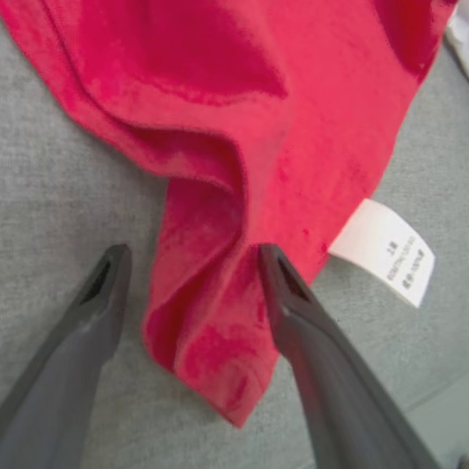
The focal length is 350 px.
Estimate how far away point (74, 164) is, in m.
0.083
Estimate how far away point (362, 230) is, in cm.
11.4
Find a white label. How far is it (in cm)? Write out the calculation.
Location: (382, 252)
Endpoints: (347, 223), (431, 276)
Size in the image = √((431 - 347)² + (276 - 223)²) = 99 px
True size ≈ 3.2 cm
Depth = focal length · true size / size in the image = 350 · 3.2 / 99 = 11.3 cm
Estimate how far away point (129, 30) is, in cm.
8.7
